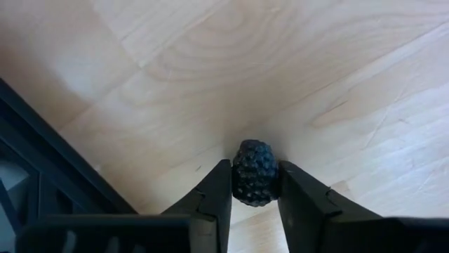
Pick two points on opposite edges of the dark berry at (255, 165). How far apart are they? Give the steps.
Real span ≈ 2.7 cm
Edges: (255, 140), (255, 206)
Apparent span = 206 - 140 = 66 px
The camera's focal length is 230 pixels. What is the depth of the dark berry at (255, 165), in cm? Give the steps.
Depth = focal length · real span / apparent span = 230 · 2.7 / 66 = 9.4 cm
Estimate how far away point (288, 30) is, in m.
0.08
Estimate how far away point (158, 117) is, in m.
0.10
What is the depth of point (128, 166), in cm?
10.6
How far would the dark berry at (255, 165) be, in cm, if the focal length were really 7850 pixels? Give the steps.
Depth = focal length · real span / apparent span = 7850 · 2.7 / 66 = 321.1 cm
